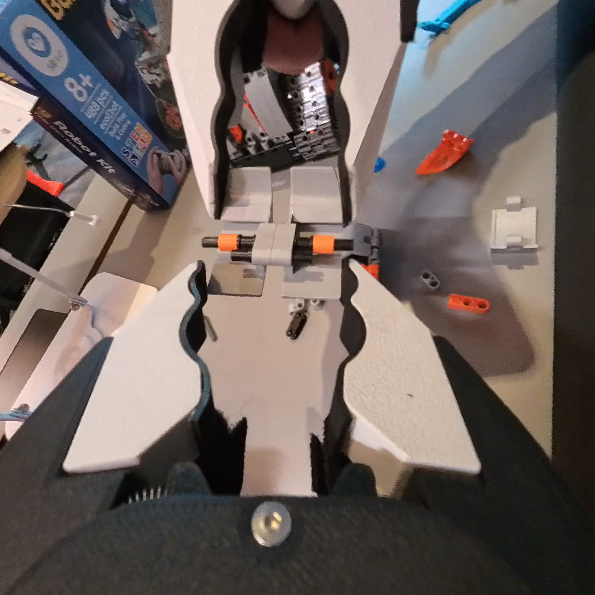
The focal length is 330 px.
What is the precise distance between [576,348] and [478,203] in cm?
12.1

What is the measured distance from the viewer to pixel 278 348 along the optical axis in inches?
10.62

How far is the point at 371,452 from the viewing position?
0.068 metres

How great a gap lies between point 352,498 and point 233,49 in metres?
0.160

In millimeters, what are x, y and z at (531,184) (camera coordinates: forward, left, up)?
(241, -162, 79)

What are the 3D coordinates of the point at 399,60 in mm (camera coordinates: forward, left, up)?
(120, -36, 85)

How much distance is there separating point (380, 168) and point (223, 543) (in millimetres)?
309

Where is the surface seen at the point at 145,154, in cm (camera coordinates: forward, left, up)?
(38.9, 18.8, 17.5)

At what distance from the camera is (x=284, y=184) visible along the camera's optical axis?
1.156 feet

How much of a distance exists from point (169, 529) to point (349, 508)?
0.090ft

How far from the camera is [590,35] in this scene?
0.818 feet

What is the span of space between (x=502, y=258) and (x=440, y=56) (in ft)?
0.774

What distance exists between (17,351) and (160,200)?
307mm

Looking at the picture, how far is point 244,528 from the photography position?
0.049 metres

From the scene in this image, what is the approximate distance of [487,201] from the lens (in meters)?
0.249

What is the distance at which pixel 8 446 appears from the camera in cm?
6.0

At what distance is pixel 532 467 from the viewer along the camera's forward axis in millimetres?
64

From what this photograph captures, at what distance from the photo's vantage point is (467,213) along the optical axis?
0.252 m
